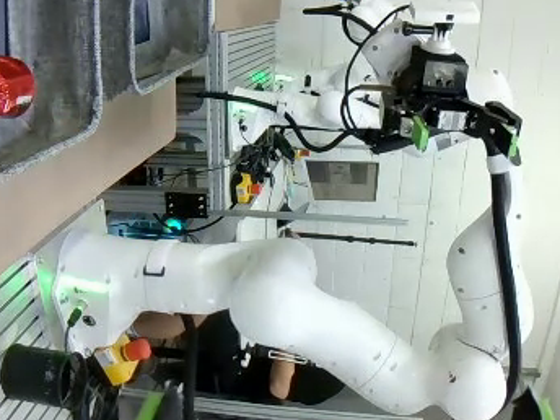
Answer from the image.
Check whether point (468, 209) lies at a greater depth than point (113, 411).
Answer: Yes
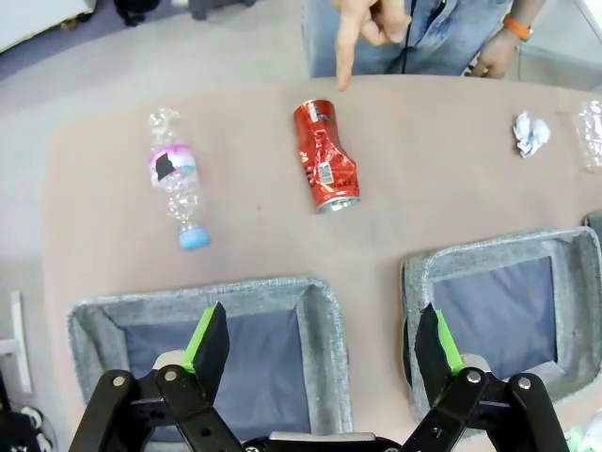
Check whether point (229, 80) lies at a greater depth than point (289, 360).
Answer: Yes
